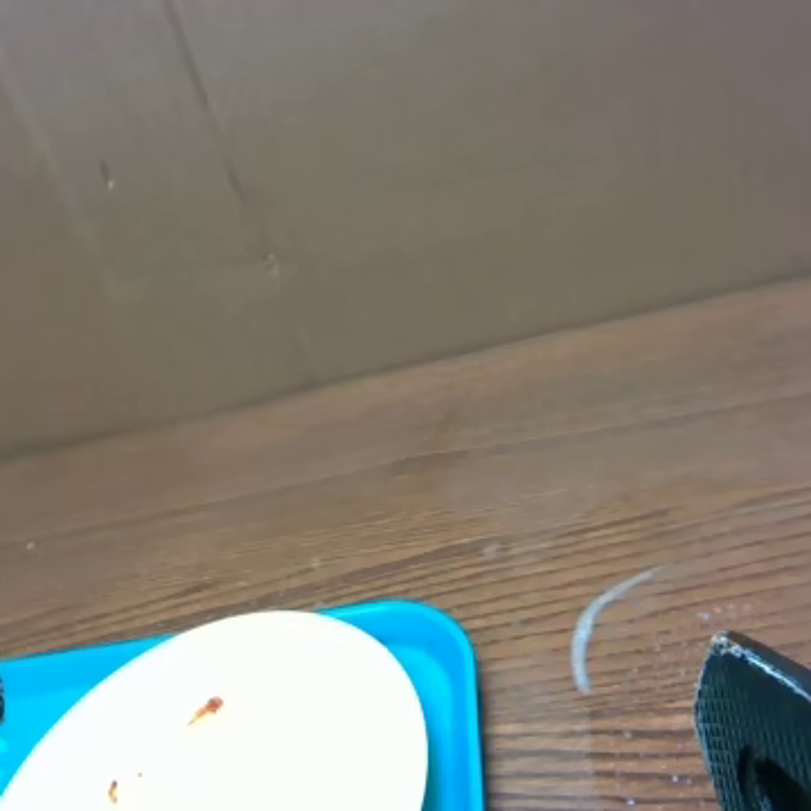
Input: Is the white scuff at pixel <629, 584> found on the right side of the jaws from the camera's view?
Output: yes
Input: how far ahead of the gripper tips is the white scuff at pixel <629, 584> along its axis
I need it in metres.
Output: 0.201 metres.
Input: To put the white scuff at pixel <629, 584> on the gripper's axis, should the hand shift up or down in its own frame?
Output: Down.
